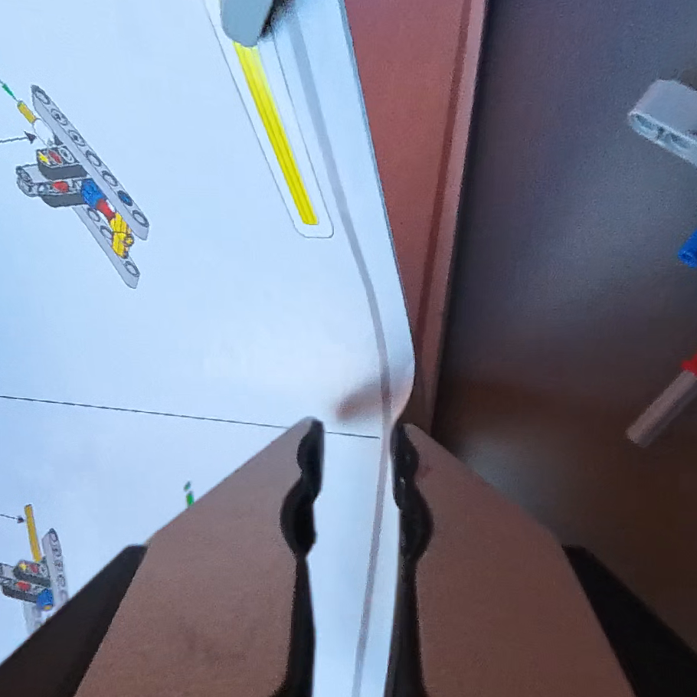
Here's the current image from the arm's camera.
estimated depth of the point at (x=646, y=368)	13.5 cm
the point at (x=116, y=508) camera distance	19.2 cm
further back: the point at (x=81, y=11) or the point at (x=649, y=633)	the point at (x=81, y=11)
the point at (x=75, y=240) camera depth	18.6 cm
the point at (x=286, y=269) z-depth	15.5 cm
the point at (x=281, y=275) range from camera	15.7 cm
